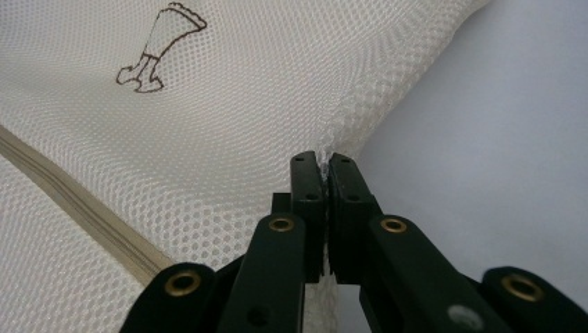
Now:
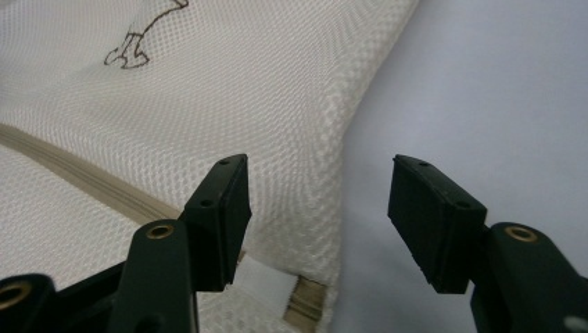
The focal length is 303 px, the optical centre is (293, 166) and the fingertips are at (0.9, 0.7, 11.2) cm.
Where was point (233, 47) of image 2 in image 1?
[248, 80]
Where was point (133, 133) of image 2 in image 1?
[141, 165]
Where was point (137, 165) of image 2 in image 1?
[141, 204]
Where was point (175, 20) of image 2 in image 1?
[192, 43]
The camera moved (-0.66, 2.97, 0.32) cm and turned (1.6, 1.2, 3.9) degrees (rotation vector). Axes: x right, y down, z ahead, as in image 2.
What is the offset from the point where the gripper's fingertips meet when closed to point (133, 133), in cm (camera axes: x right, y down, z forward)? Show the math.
In image 1: (141, 165)
Lens distortion: small
With the camera's turn undone = (141, 165) rotated by (-1.6, -1.2, -3.9) degrees = (133, 184)
Disparity in y = 184 - 133 = 51 px
Pixels from centre = 184 - 166 = 18 px
Depth = (focal length * move down - pixels from centre * move ahead) / disparity = (303 * 2.97 - 18 * 0.32) / 51 = (899.91 - 5.76) / 51 = 894.15 / 51 = 17.5 cm
Right of the camera = (x - centre x) * depth / focal length = (133 - 293) * 17.5 / 303 = -9.2 cm
Down from the camera = (y - centre y) * depth / focal length = (133 - 166) * 17.5 / 303 = -1.9 cm
From the fingertips = (right, down, depth) - fingertips = (-9.2, -1.9, 17.5) - (0.9, 0.7, 11.2) = (-10.1, -2.6, 6.3) cm
If I closed now, would that point be between the fingertips? no
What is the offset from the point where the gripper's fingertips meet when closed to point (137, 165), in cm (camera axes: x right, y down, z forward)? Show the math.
In image 1: (141, 204)
Lens distortion: small
With the camera's turn undone = (141, 204) rotated by (-1.6, -1.2, -3.9) degrees = (136, 224)
Disparity in y = 224 - 165 = 59 px
Pixels from centre = 224 - 166 = 58 px
Depth = (focal length * move down - pixels from centre * move ahead) / disparity = (303 * 2.97 - 58 * 0.32) / 59 = (899.91 - 18.56) / 59 = 881.35 / 59 = 14.9 cm
Right of the camera = (x - centre x) * depth / focal length = (137 - 293) * 14.9 / 303 = -7.7 cm
Down from the camera = (y - centre y) * depth / focal length = (165 - 166) * 14.9 / 303 = 0.0 cm
From the fingertips = (right, down, depth) - fingertips = (-7.7, 0.0, 14.9) - (0.9, 0.7, 11.2) = (-8.6, -0.7, 3.7) cm
If I closed now, would that point be between the fingertips? no
